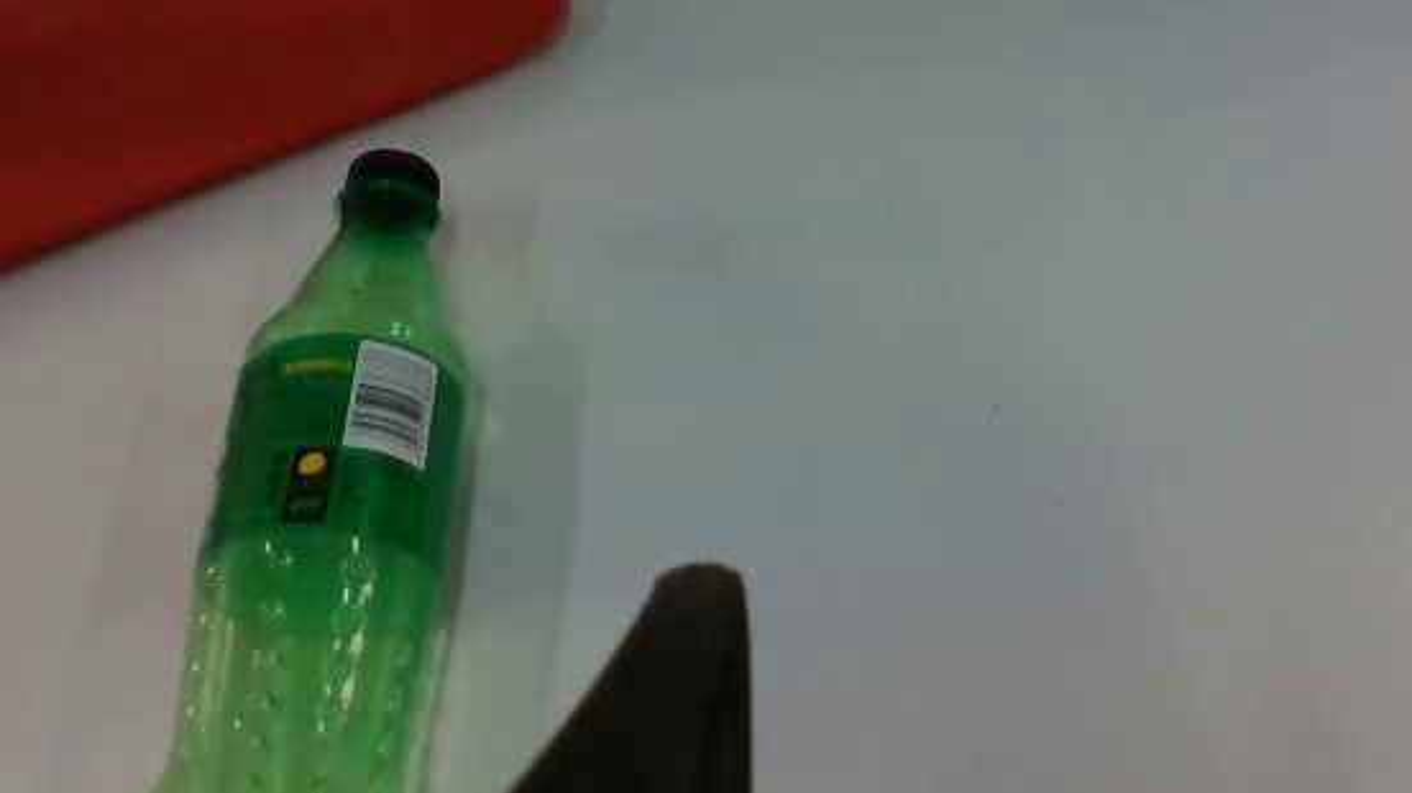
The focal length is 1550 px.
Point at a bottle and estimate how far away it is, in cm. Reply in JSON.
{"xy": [315, 640], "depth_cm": 37.8}
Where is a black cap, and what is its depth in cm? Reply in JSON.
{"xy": [390, 188], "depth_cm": 47.8}
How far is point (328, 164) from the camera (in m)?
0.547
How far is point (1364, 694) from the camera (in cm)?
40.0
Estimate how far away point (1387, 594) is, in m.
0.416
